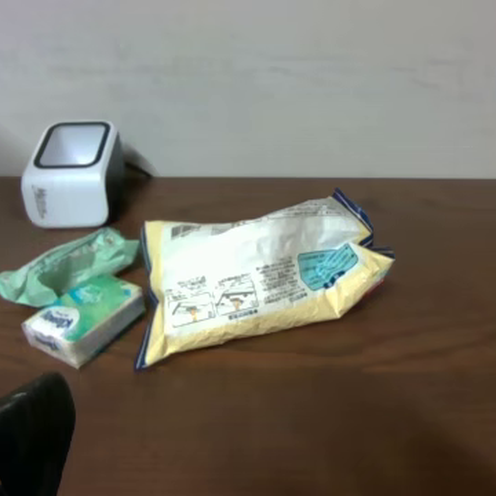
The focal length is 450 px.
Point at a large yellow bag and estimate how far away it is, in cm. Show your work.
Position in the image: (266, 274)
Opposite edges: (151, 293), (372, 236)
Apparent span = sqrt((372 - 151)^2 + (293 - 236)^2) = 228 px
Real span ≈ 17.9 cm
Depth = focal length * real span / apparent span = 450 * 17.9 / 228 = 35.3 cm
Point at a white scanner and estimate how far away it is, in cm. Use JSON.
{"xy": [73, 174], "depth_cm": 46.4}
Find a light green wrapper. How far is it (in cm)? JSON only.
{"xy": [95, 255], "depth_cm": 39.3}
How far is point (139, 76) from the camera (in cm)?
54.0
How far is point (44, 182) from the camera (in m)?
0.460
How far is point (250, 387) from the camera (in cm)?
30.1
